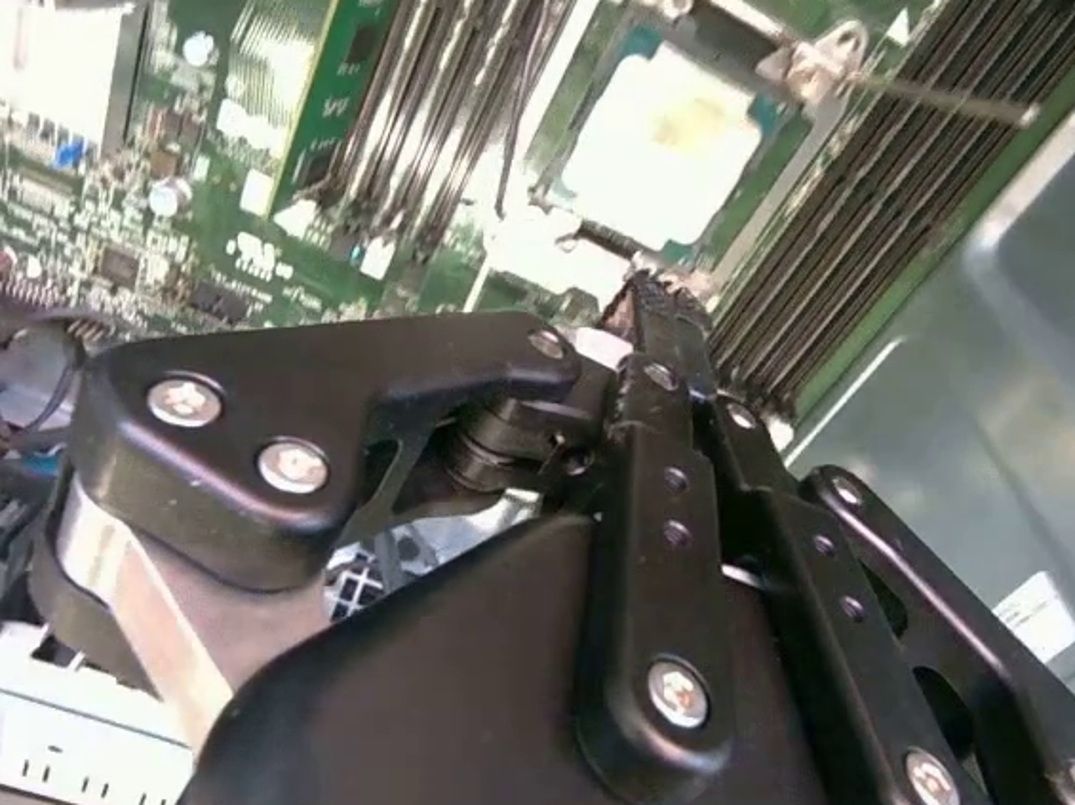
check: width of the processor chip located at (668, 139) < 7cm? yes
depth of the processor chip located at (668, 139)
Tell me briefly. The processor chip located at (668, 139) is at a depth of 20.0cm.
